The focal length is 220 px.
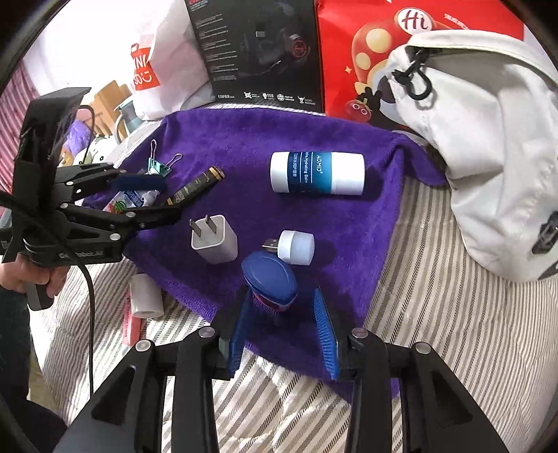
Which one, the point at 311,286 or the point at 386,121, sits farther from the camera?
the point at 386,121

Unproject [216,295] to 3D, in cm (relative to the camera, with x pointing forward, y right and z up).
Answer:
(15.2, -5.0, -4.4)

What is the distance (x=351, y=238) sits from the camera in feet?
0.52

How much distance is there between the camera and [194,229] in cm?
14.5

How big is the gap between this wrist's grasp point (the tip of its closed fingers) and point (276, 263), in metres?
0.02

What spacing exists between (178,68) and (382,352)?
0.44m

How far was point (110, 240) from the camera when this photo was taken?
10.4 cm

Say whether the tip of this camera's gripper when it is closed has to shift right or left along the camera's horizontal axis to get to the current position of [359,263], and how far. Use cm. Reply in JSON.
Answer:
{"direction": "right", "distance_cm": 4.9}

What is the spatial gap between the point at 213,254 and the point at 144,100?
15.65 inches

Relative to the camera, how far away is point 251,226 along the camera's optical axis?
0.18m

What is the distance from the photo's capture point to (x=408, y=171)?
17.7 centimetres

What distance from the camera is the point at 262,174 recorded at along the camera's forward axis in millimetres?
208

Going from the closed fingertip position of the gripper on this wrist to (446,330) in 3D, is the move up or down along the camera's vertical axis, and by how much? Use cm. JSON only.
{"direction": "down", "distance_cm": 3.3}

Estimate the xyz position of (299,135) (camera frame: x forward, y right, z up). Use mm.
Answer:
(215, 17, 110)

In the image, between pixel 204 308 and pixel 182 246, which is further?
pixel 182 246

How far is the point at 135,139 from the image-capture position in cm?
34.7

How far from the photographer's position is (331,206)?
6.92 inches

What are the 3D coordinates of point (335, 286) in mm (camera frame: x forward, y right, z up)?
(142, 36, -34)

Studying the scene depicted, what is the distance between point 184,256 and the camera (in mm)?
175

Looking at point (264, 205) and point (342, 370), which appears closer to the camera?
point (342, 370)

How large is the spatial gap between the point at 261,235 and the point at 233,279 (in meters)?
0.04

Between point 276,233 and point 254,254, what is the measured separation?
0.04 meters

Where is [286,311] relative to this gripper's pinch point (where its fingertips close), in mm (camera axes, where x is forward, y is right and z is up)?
(11, 1, -14)

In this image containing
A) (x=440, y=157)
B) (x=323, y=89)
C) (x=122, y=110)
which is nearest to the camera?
(x=440, y=157)

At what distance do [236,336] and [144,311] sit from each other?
0.10 m

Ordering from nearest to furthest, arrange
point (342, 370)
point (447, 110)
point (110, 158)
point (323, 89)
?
1. point (342, 370)
2. point (447, 110)
3. point (323, 89)
4. point (110, 158)

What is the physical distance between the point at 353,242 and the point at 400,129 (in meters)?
0.16
